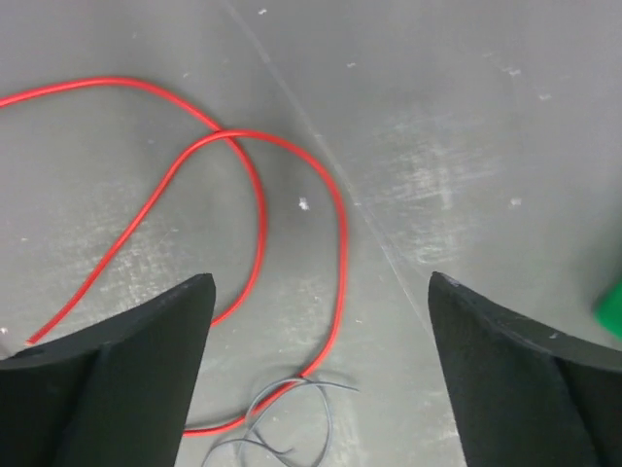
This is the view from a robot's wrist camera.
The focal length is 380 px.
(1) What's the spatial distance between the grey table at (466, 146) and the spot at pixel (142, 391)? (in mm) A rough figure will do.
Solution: Approx. 176 mm.
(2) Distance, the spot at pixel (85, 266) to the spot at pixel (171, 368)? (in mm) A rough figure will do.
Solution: Approx. 114 mm.
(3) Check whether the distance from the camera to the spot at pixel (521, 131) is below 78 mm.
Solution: No.
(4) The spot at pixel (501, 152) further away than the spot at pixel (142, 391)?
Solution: Yes.
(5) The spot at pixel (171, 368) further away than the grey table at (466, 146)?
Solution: No.
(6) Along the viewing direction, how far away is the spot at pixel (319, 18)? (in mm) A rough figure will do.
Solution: Approx. 171 mm.
